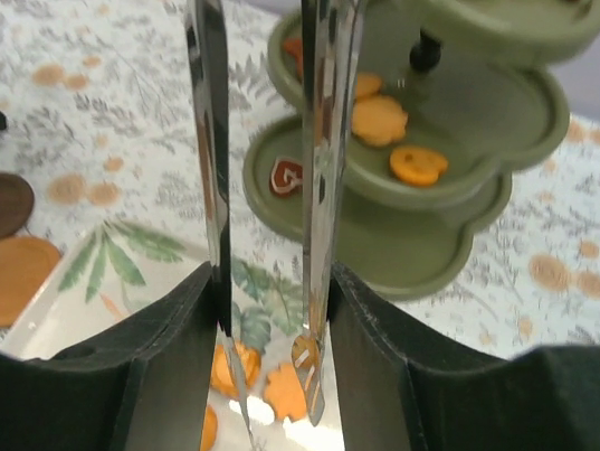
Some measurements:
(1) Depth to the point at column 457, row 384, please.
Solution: around 4.5 centimetres
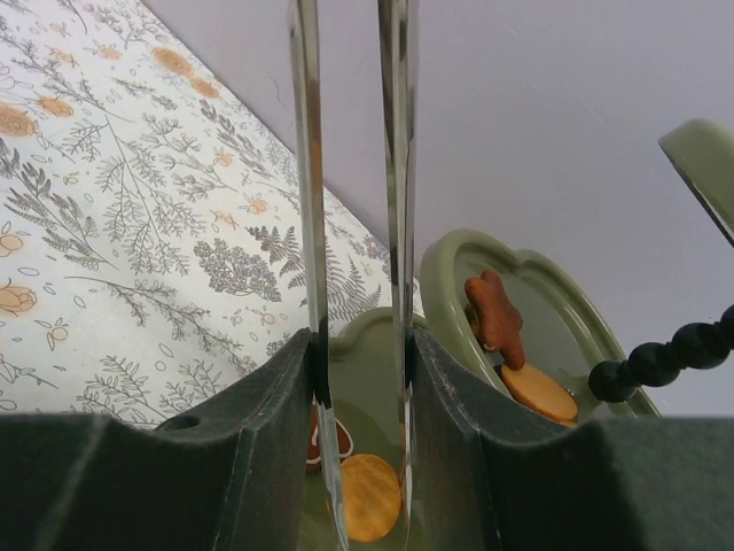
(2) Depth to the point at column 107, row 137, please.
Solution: around 34.6 centimetres
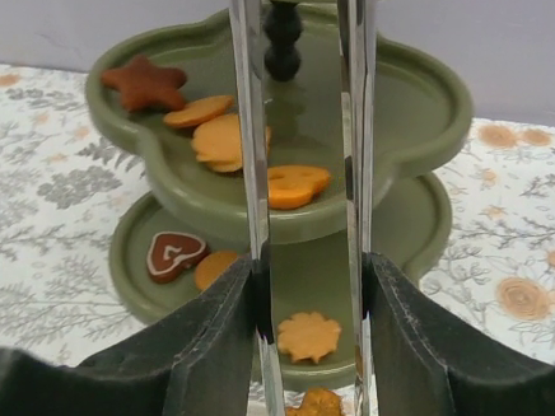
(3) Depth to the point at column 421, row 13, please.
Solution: around 47.4 centimetres
